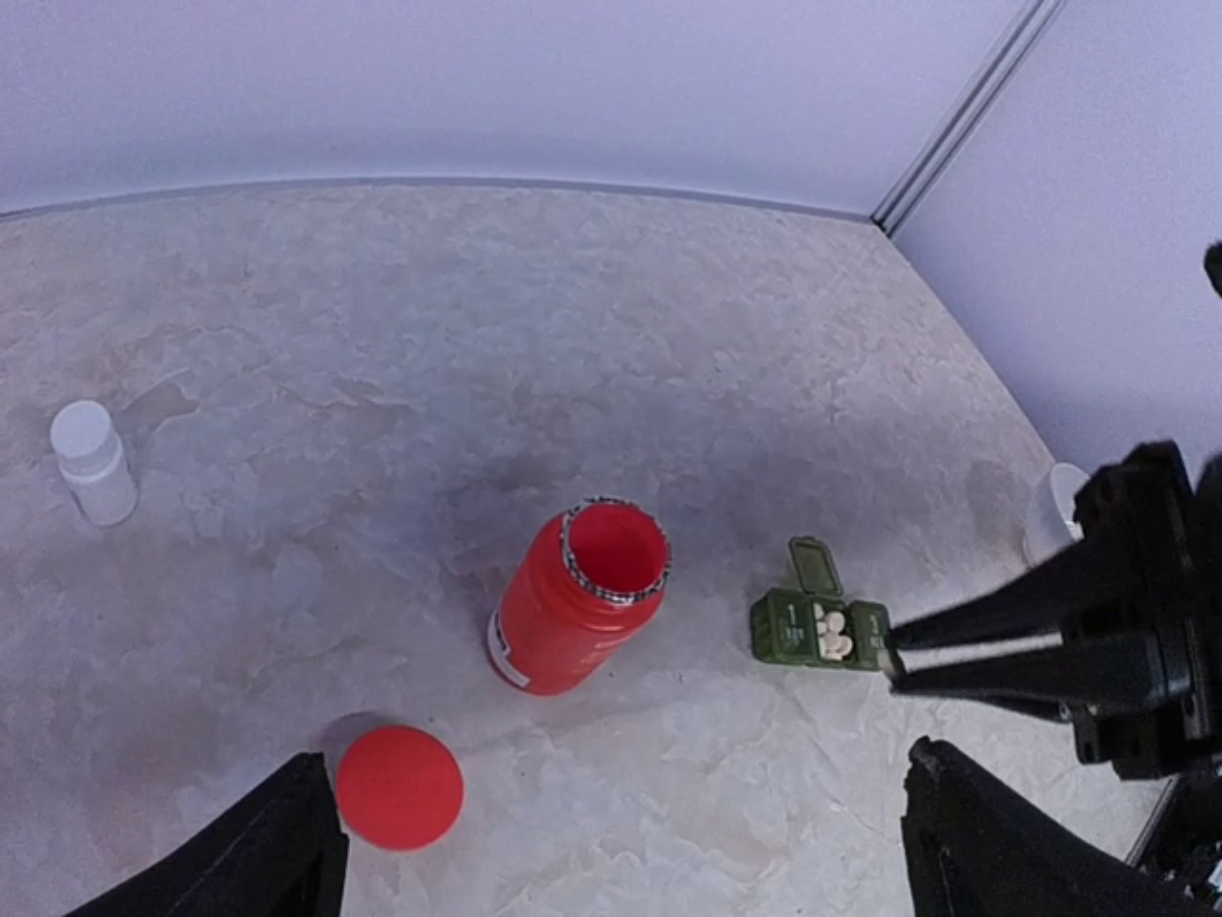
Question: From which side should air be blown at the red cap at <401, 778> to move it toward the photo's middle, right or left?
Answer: left

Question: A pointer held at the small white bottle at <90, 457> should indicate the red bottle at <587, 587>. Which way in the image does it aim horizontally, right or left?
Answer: right

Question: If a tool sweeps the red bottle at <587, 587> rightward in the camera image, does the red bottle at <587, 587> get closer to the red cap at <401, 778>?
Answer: no

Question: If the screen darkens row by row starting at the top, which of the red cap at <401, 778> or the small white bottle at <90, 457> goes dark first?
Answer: the small white bottle

